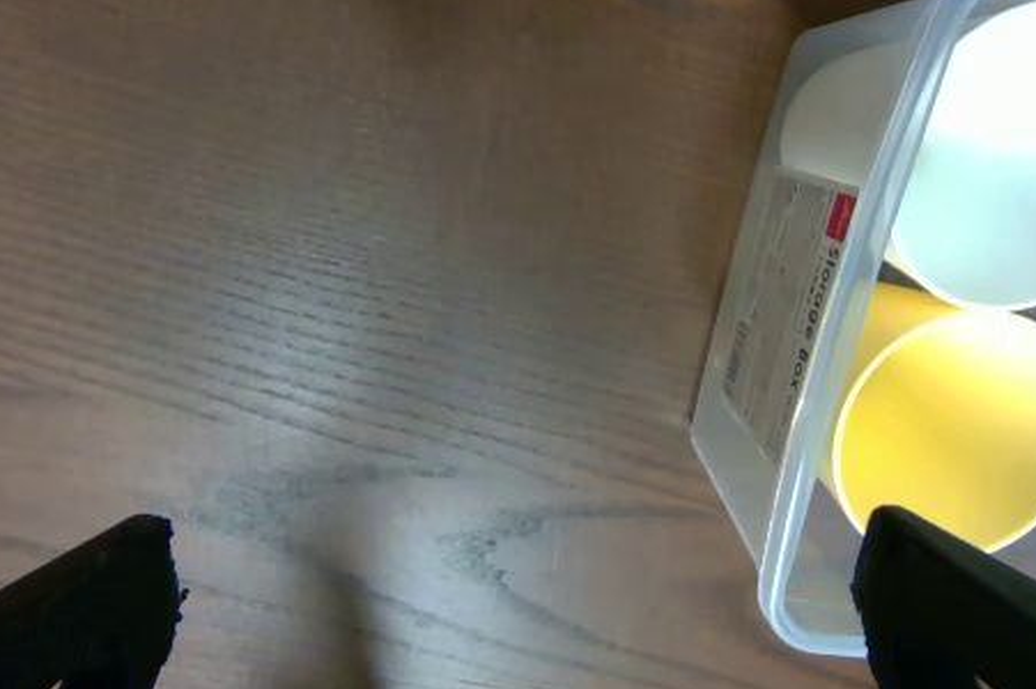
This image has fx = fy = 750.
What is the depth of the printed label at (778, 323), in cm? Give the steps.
Real span ~ 7.7 cm
Edge pixels: (751, 433), (813, 185)
Apparent span = sqrt((813 - 751)**2 + (433 - 185)**2) = 256 px
Depth = focal length * real span / apparent span = 750 * 7.7 / 256 = 22.6 cm
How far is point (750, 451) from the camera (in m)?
0.23
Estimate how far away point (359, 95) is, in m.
0.25
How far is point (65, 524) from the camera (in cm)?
28.1
